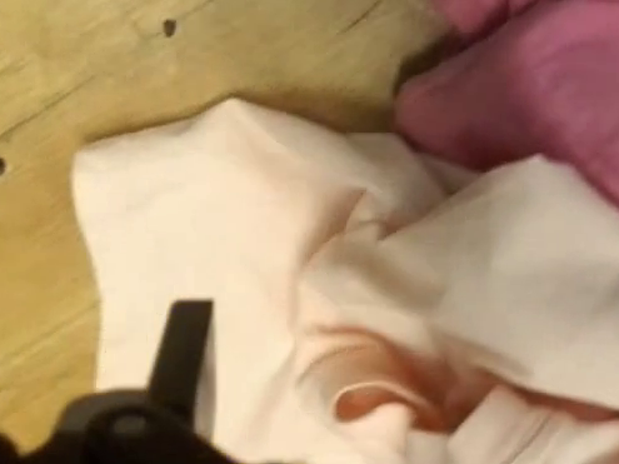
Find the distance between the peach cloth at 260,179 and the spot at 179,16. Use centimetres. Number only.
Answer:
6.6
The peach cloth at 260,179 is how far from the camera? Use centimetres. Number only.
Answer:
34.1
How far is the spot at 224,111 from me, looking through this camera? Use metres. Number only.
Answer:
0.335
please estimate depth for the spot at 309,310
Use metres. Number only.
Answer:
0.346
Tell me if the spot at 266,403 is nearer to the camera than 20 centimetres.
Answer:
No.
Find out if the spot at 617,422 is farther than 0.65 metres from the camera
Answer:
No.
